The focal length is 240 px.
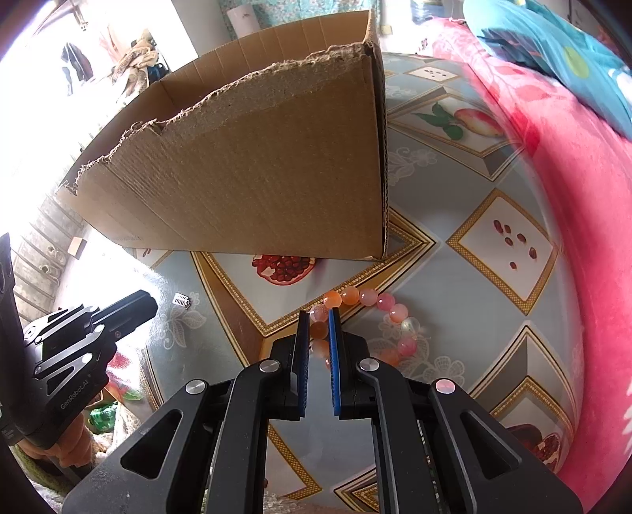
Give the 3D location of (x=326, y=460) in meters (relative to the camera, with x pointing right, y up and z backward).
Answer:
(0.002, -0.101, -0.093)

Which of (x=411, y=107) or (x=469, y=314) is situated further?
(x=411, y=107)

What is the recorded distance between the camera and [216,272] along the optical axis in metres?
0.162

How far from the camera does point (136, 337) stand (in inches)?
5.97

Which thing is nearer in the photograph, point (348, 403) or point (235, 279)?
point (348, 403)

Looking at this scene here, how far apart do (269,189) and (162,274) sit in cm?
14.6

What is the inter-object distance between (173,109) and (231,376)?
1.201 ft

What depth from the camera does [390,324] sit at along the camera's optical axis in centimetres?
12.0

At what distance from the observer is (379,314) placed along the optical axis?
124 mm

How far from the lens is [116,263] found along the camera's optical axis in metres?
0.205

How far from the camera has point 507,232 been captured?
123mm

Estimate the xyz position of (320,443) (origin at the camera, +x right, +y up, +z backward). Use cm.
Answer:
(-0.1, -9.3, -9.8)

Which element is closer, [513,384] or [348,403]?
[348,403]

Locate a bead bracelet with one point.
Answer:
(367, 298)

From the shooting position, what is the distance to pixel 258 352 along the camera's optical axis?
0.422ft

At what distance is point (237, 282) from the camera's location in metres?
0.154

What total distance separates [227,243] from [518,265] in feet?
0.608

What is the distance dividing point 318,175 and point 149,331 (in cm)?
17.5
